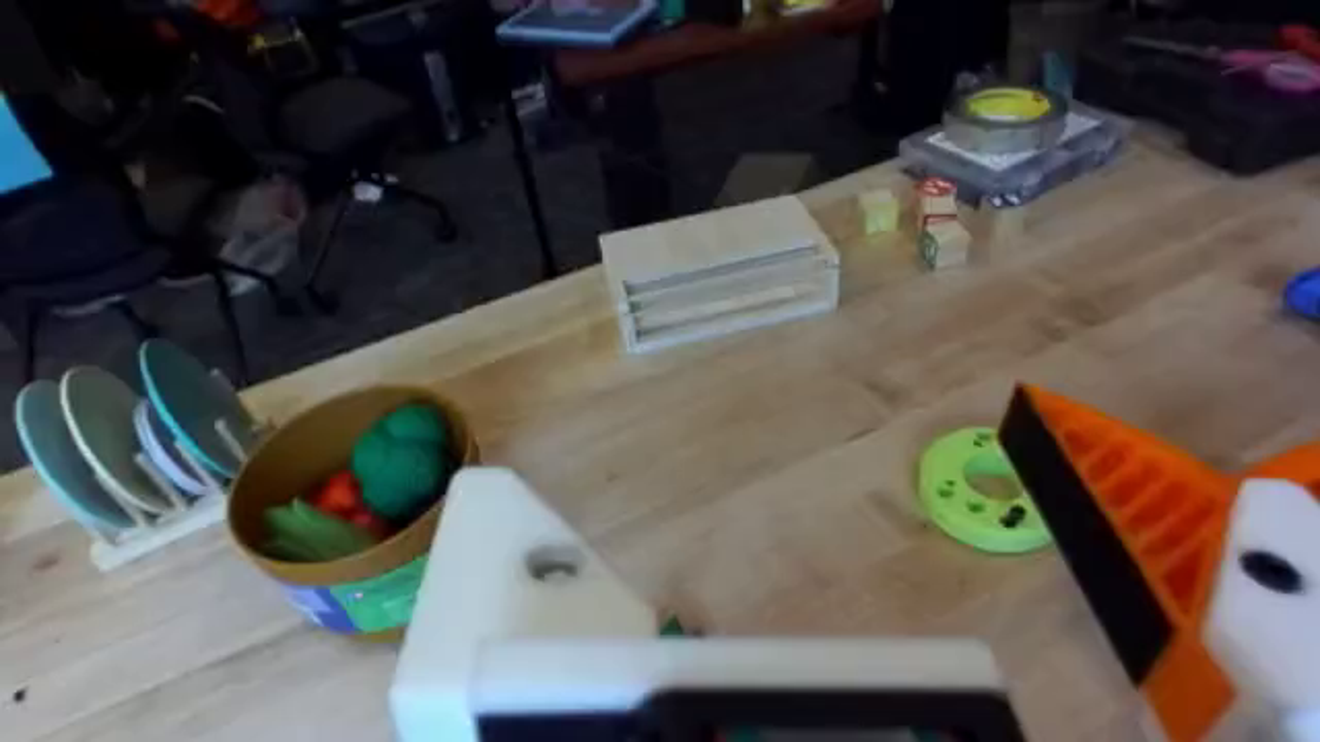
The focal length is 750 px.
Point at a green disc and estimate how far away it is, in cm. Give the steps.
Location: (978, 503)
Edges: (942, 437), (1004, 551)
Apparent size = sqrt((1004 - 942)^2 + (551 - 437)^2) = 130 px
Physical size: about 8.1 cm
Distance from the camera = focal length * physical size / apparent size = 750 * 8.1 / 130 = 46.7 cm
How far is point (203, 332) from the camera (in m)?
2.365
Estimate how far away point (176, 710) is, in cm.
43.7
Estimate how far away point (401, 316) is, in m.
2.304
